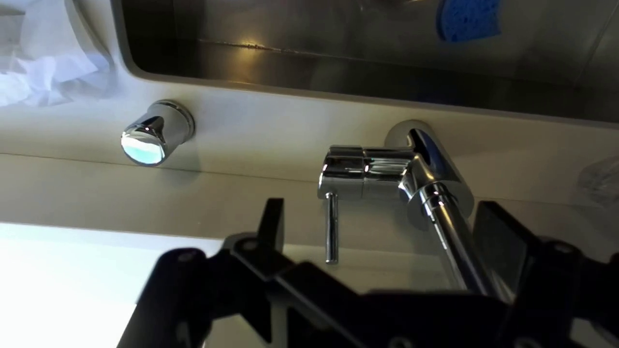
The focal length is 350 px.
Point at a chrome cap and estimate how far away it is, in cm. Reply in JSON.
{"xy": [159, 133], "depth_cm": 30.7}
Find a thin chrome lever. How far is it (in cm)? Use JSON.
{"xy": [331, 229], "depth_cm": 28.4}
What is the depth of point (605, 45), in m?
0.476
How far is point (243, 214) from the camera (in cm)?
33.6
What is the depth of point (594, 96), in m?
0.475
